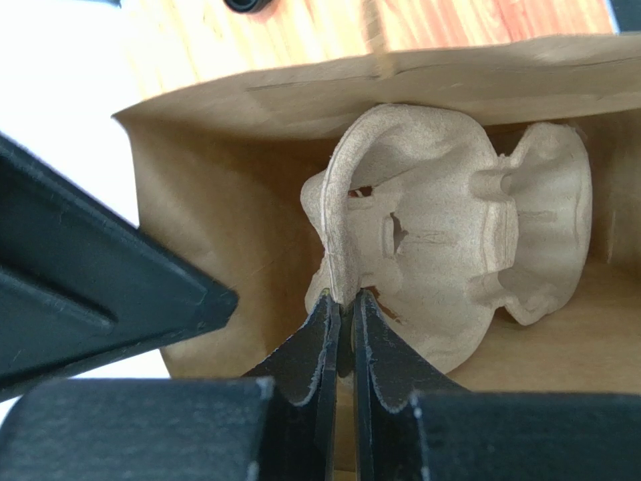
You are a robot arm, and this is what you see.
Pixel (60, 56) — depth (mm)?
746
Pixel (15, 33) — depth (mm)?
714
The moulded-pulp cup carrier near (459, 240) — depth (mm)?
170
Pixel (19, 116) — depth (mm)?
691
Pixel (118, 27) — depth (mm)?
788
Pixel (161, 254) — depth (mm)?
121
